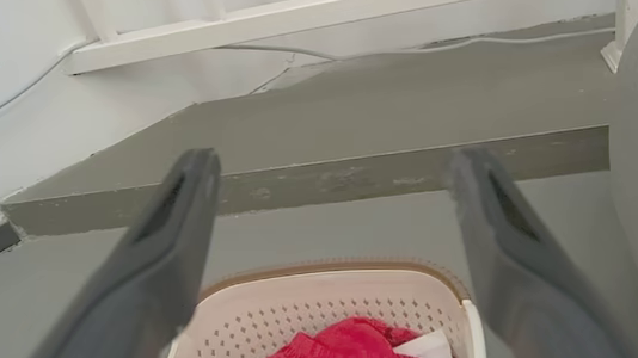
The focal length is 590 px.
Euclidean distance point 11,11 to point 415,190 (cm) = 66.0
the laundry basket at 268,319 distance from lens (cm) = 61.6
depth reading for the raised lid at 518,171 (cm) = Raised lid not visible
point 221,356 observed depth (cm) = 61.6
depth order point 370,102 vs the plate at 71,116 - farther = Not found
